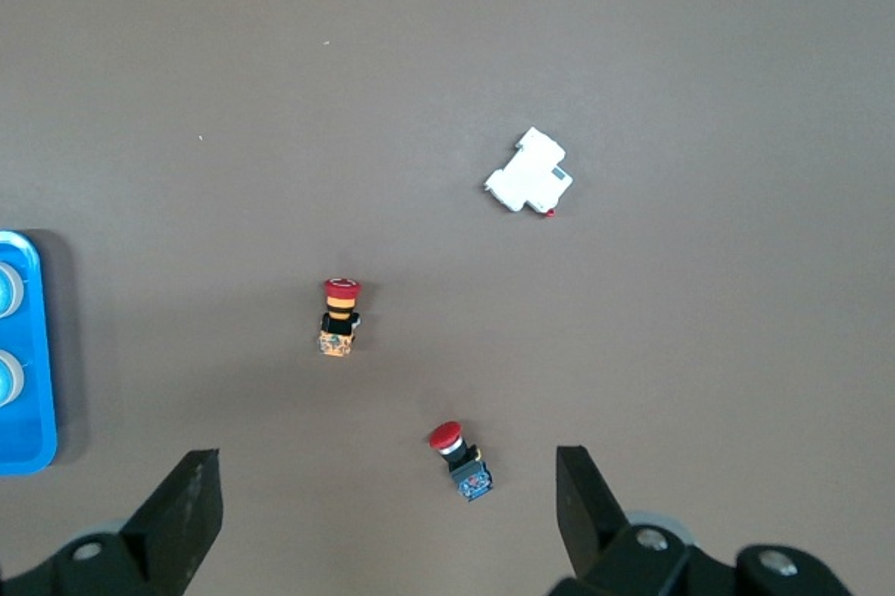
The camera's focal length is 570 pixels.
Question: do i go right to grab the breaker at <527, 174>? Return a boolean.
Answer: true

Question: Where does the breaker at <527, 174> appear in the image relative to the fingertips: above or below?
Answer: above

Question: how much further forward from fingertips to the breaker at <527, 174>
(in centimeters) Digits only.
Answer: 41.8

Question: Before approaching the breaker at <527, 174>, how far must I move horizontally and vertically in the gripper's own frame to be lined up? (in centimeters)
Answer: right 11.6, up 8.7

